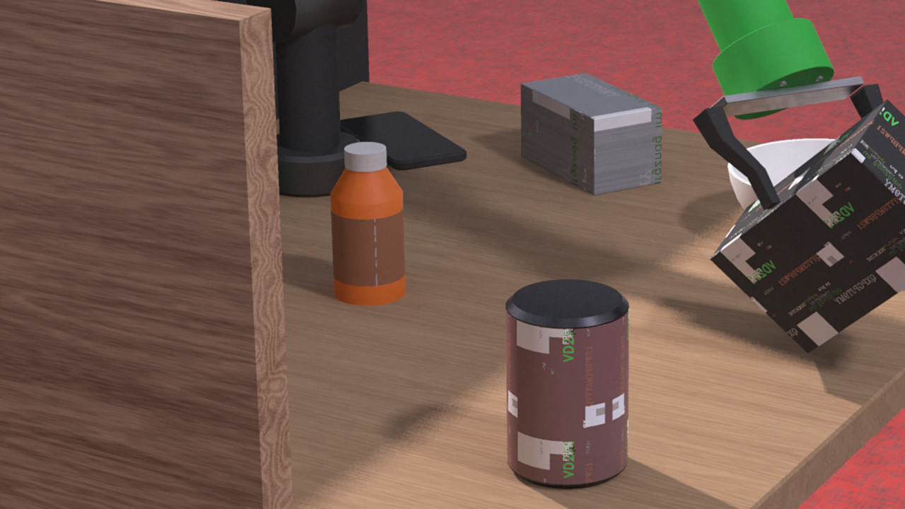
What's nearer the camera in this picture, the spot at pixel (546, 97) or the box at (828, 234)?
the box at (828, 234)
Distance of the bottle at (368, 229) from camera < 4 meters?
yes
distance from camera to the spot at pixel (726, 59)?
1.61 meters
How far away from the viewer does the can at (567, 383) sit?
1.43 meters
